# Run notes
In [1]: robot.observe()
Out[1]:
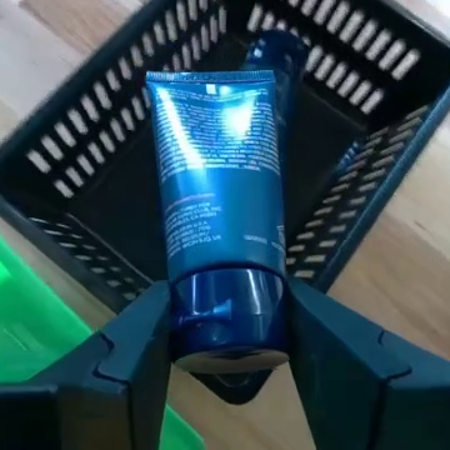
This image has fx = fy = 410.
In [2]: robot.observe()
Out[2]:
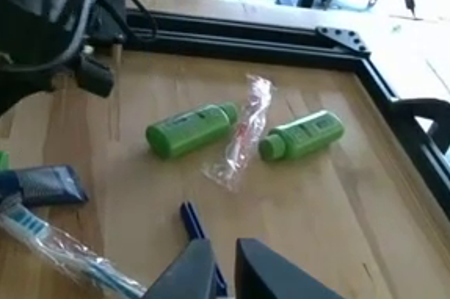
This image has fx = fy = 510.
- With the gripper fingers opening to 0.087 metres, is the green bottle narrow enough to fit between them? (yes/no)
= Yes
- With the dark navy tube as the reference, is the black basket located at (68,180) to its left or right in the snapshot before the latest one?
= left
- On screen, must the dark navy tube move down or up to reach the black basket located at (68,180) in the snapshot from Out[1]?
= down
